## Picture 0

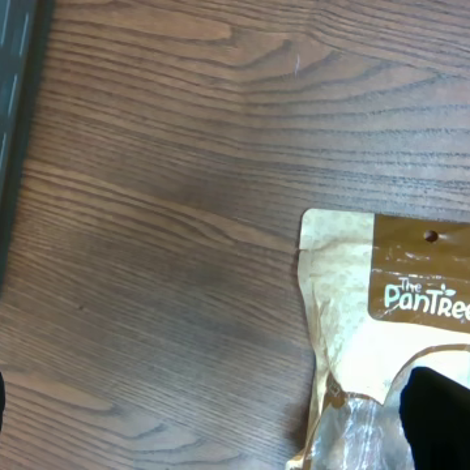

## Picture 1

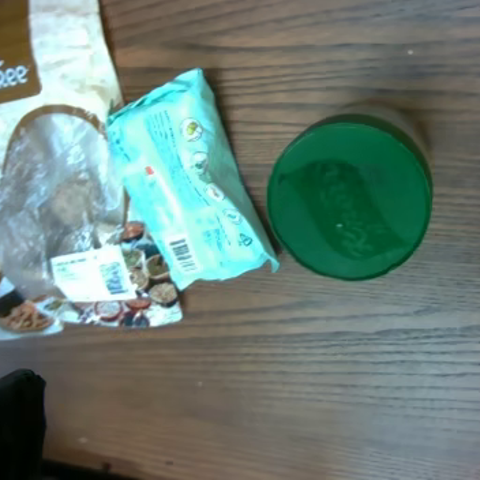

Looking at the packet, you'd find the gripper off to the right in this shot.
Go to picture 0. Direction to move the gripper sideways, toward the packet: right.
